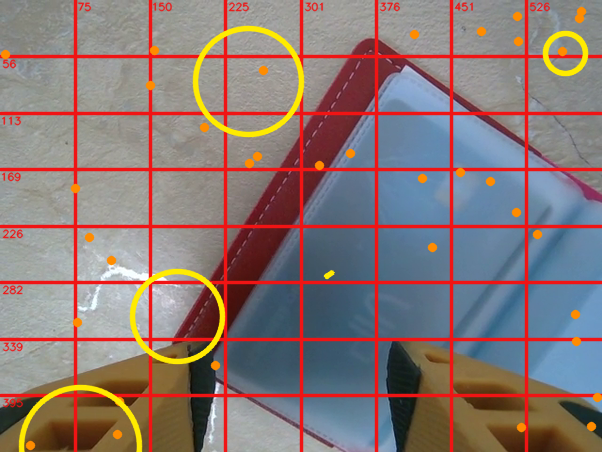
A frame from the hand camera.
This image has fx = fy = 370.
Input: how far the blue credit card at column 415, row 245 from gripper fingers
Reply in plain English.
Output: Measured at the fingertips, my distance to the blue credit card at column 415, row 245 is 42 millimetres.
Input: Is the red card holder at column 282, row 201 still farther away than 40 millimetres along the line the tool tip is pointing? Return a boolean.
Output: False
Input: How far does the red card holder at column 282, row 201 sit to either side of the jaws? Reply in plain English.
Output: The left/right displacement of the red card holder at column 282, row 201 relative to the tool tip is 5 millimetres left.
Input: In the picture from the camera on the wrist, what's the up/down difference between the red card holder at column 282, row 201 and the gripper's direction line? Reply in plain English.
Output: The gripper's vertical error to the red card holder at column 282, row 201, expressed in its own frame, is 32 millimetres up.
